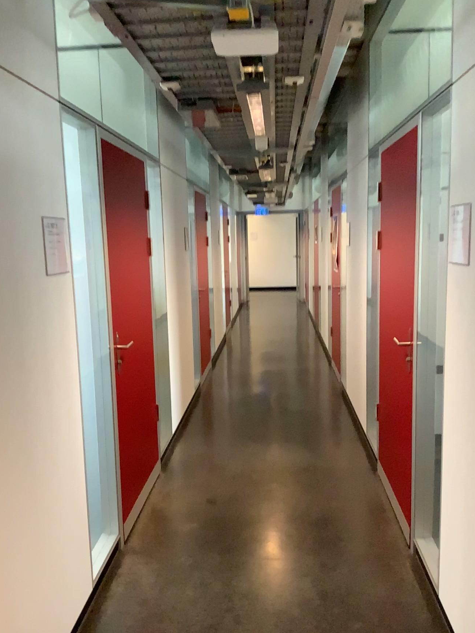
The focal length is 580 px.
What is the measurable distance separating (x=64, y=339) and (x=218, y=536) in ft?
4.99

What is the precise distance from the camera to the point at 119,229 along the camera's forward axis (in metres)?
3.15

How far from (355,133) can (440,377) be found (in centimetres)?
258

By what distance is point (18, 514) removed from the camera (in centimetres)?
185

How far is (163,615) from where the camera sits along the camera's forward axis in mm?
2514

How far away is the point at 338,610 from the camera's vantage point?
2.53 metres

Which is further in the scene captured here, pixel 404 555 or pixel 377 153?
pixel 377 153

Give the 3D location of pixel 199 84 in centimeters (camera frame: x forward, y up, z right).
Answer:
(265, 105, -17)

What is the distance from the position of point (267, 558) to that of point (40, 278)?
5.98 feet

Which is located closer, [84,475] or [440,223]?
[440,223]

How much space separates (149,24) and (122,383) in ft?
5.93

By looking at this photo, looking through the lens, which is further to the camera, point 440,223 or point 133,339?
point 133,339

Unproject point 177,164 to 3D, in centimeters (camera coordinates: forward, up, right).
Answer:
(476, 124, -49)

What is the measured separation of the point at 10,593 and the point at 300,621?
1.25m

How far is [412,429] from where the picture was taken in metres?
2.94

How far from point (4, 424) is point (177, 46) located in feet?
4.79

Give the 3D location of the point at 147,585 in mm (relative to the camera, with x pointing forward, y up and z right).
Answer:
(2737, -1264, -425)

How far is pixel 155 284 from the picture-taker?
159 inches

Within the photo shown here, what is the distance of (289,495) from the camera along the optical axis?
364cm

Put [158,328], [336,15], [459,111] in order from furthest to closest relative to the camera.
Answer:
1. [158,328]
2. [459,111]
3. [336,15]

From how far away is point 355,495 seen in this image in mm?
3610

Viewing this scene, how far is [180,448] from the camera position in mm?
4540

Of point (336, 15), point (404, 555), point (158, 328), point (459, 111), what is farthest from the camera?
point (158, 328)
